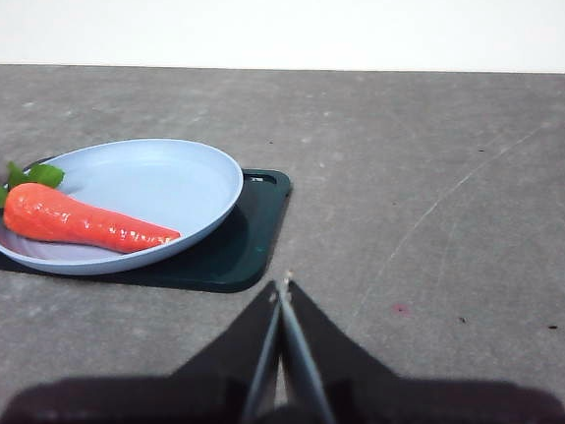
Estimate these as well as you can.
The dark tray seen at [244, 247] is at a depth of thirty-three centimetres.
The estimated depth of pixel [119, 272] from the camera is thirty-one centimetres.
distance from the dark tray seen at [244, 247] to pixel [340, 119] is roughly twenty-eight centimetres
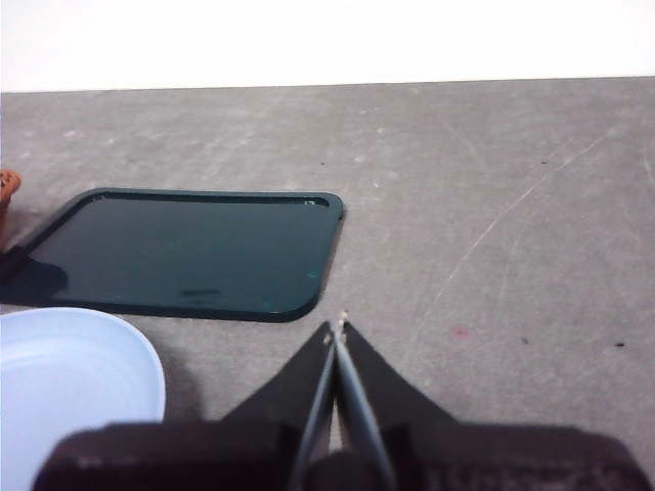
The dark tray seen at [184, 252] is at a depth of thirty-seven centimetres.
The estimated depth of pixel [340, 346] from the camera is eleven centimetres.
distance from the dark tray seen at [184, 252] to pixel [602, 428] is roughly thirty centimetres
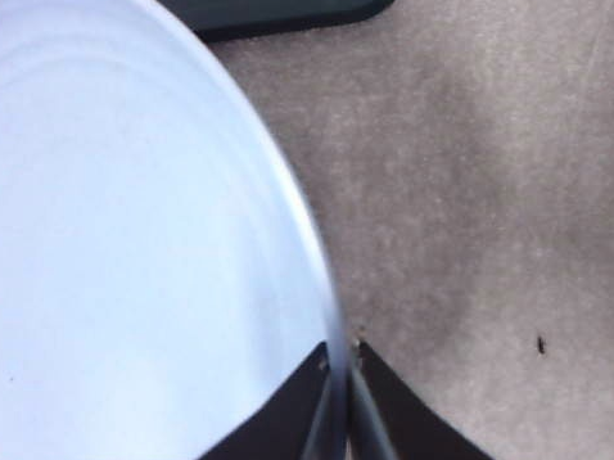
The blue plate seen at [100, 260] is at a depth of eighteen centimetres.
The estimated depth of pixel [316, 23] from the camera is twenty-three centimetres.
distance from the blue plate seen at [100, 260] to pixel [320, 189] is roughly eight centimetres
